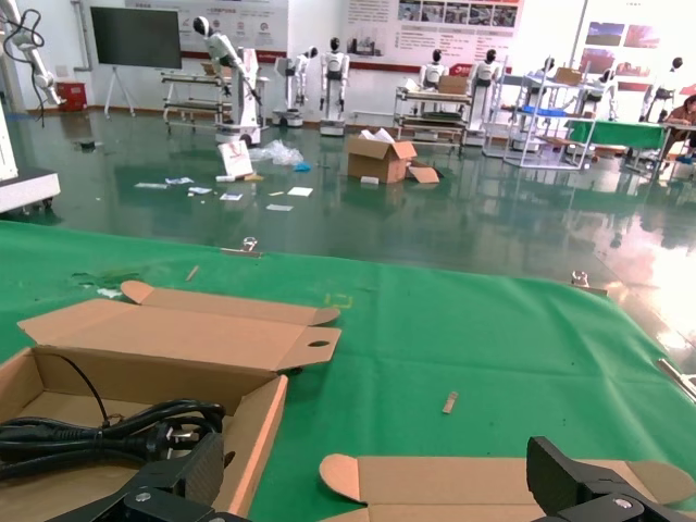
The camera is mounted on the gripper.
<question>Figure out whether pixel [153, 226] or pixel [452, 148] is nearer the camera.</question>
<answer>pixel [153, 226]</answer>
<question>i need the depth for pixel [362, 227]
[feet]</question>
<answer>10</answer>
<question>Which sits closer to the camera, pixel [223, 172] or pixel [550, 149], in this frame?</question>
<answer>pixel [223, 172]</answer>
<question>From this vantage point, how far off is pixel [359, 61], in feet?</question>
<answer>19</answer>
